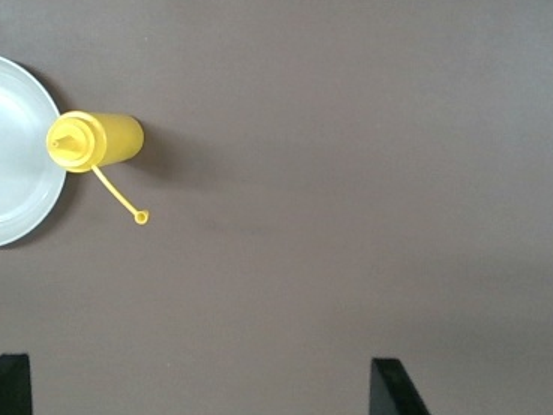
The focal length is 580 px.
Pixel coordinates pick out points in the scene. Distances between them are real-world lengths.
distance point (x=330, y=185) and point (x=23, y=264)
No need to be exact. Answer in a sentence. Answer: The distance separating point (x=330, y=185) and point (x=23, y=264) is roughly 33 cm.
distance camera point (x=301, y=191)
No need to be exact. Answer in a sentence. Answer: The range from the camera to point (x=301, y=191) is 58 cm.
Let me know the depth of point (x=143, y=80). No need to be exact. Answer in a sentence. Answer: Point (x=143, y=80) is at a depth of 57 cm.
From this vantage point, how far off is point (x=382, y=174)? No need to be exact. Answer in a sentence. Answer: The z-distance from the camera to point (x=382, y=174) is 58 cm.
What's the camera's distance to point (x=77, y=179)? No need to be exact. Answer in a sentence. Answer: The distance between the lens and point (x=77, y=179) is 58 cm.
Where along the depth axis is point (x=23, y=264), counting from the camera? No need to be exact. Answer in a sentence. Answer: The picture puts point (x=23, y=264) at a depth of 60 cm.
